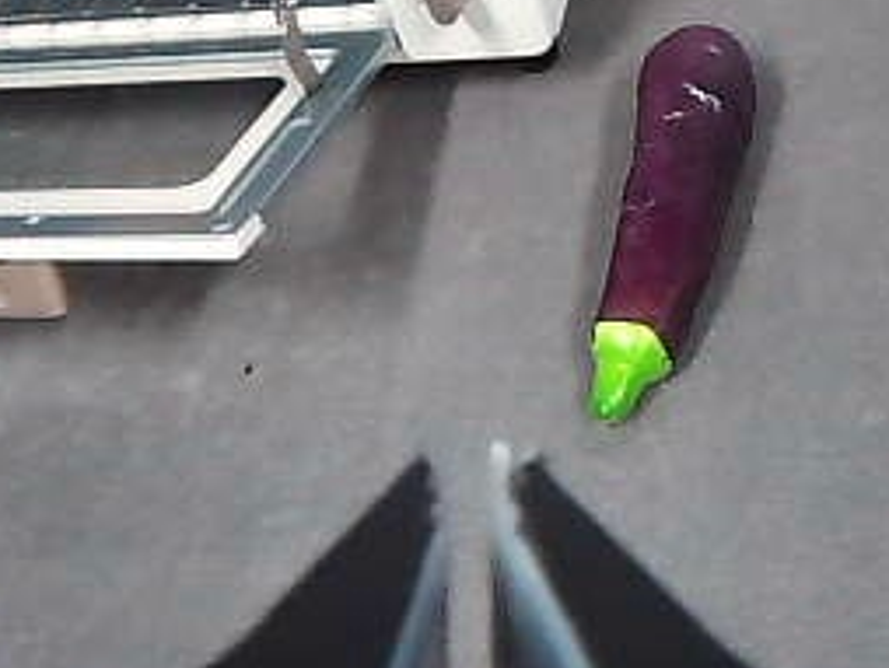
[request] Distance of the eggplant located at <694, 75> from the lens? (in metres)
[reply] 0.57
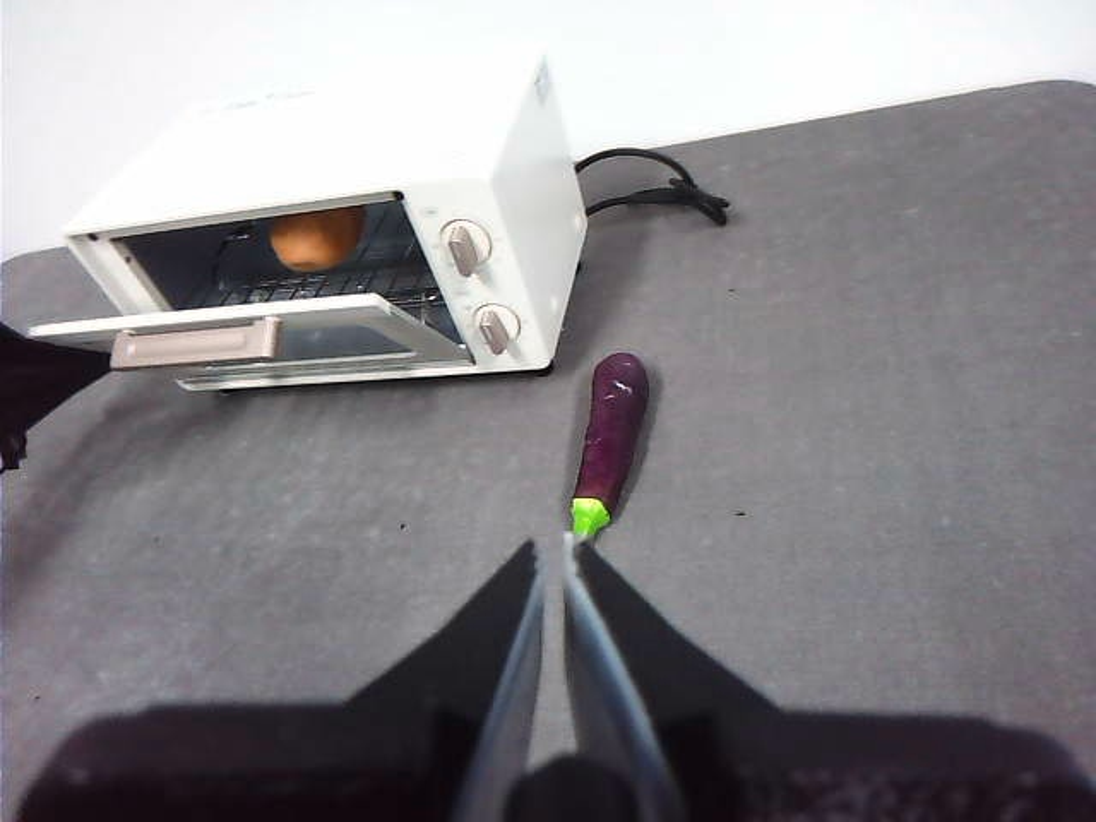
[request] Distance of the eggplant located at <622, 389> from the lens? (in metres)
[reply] 0.57
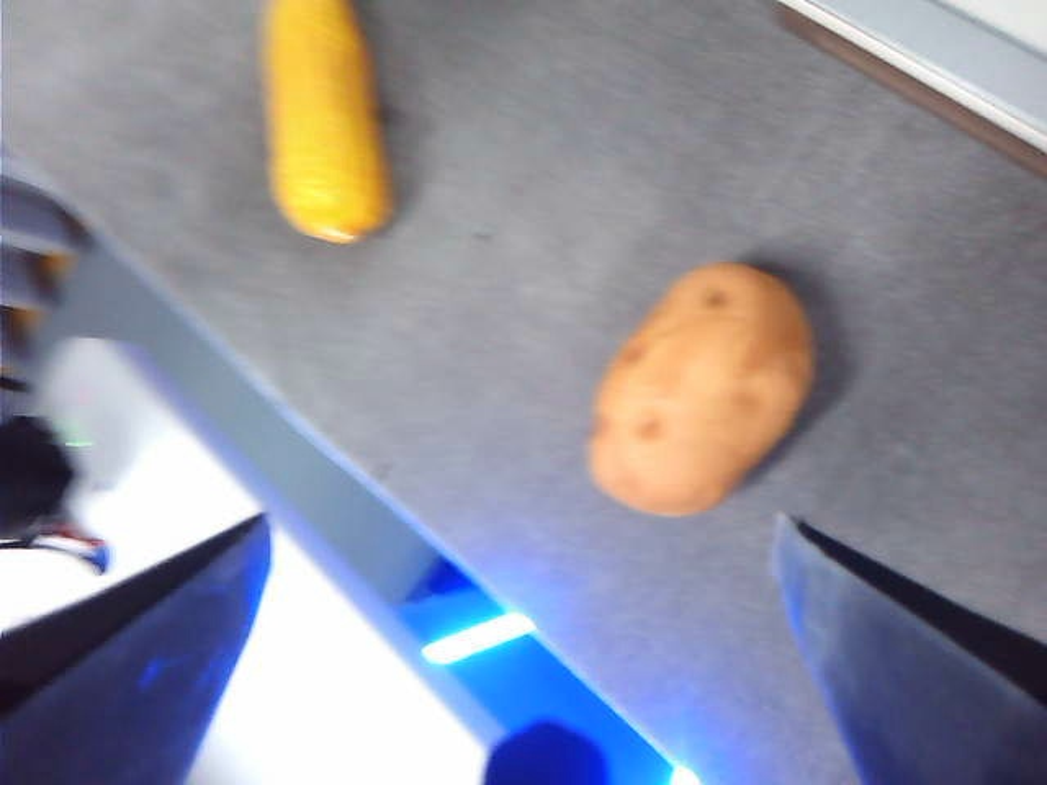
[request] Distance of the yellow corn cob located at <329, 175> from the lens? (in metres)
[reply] 0.32
